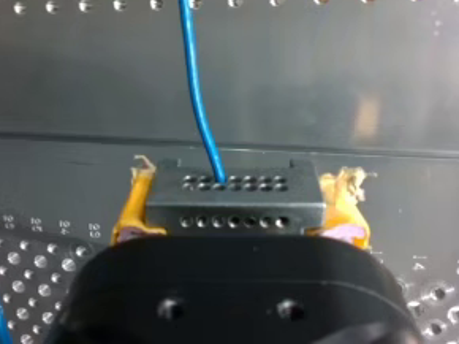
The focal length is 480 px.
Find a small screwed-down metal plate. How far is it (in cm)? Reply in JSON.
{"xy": [268, 202], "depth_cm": 10.9}
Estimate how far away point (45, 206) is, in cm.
28.9
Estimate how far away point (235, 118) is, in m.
0.241
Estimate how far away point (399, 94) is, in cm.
21.6
